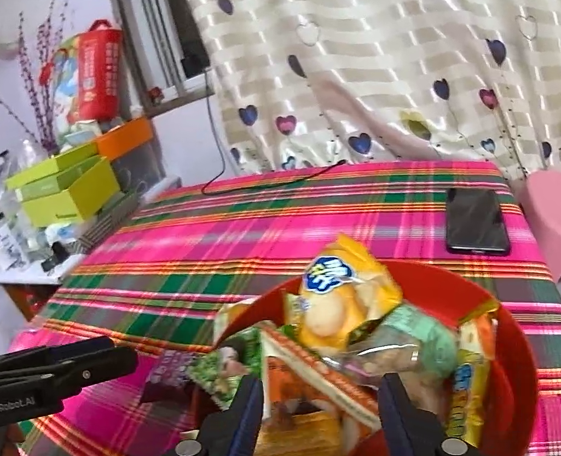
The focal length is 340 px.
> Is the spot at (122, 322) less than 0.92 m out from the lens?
yes
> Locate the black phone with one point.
(477, 221)
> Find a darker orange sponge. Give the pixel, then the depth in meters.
darker orange sponge not found
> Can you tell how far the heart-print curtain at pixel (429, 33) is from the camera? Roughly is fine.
~0.53 m
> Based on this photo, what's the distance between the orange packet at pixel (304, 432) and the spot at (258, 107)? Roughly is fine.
~0.68 m
